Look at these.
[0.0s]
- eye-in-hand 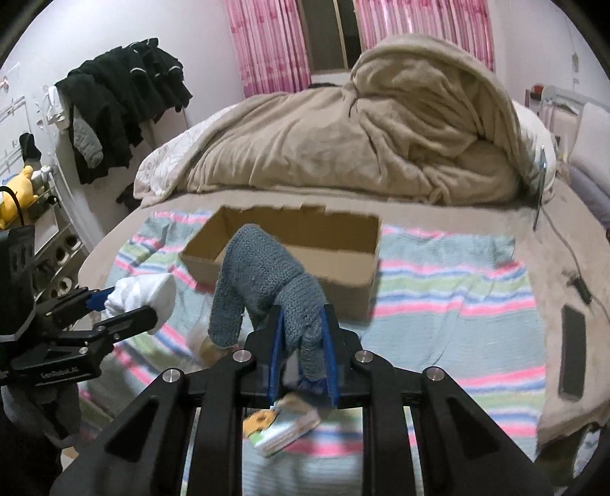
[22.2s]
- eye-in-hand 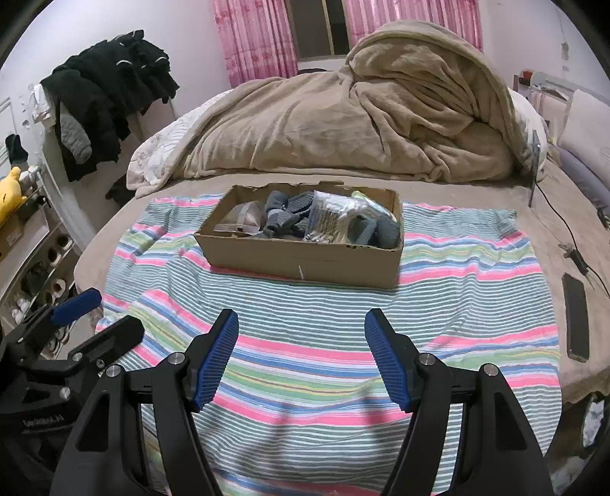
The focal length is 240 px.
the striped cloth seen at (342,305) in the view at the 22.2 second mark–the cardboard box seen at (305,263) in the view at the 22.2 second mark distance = 64 millimeters
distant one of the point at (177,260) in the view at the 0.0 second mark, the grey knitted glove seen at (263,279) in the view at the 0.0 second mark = the point at (177,260) in the view at the 0.0 second mark
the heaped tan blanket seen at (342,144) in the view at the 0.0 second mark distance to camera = 479 millimeters
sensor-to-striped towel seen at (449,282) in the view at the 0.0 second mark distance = 265 millimeters
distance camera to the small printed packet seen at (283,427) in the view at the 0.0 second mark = 153 millimeters
